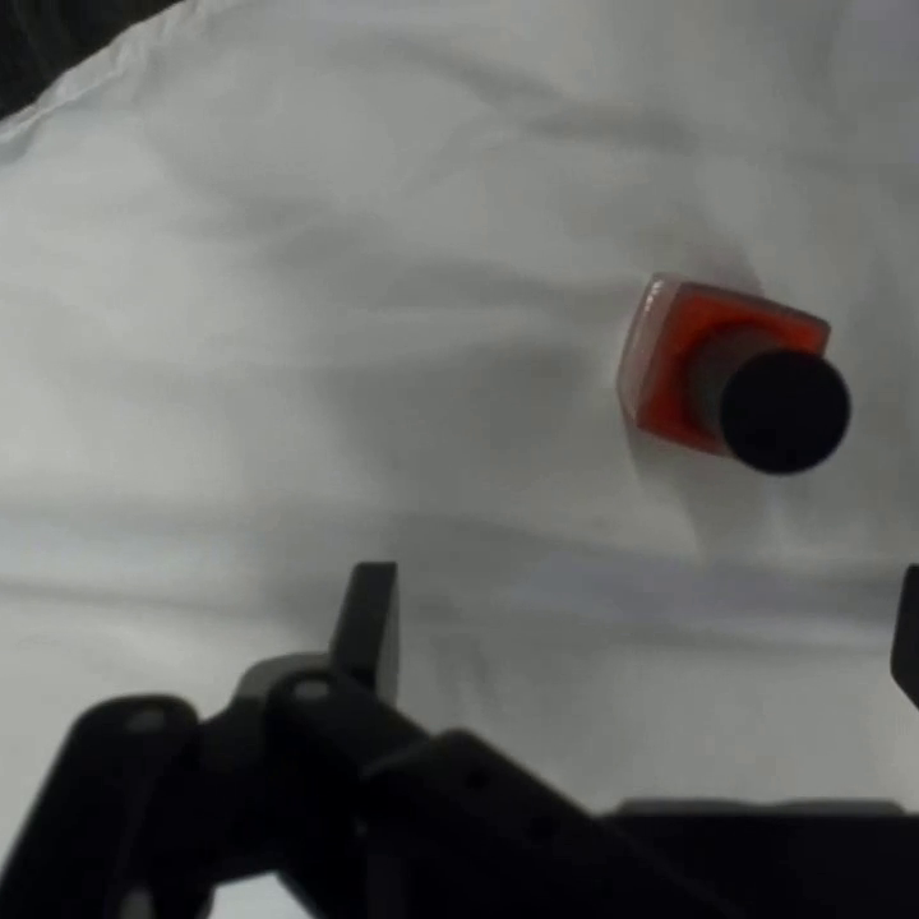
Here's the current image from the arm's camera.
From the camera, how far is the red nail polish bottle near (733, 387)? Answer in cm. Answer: 12 centimetres
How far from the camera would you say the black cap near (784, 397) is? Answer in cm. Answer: 12 centimetres
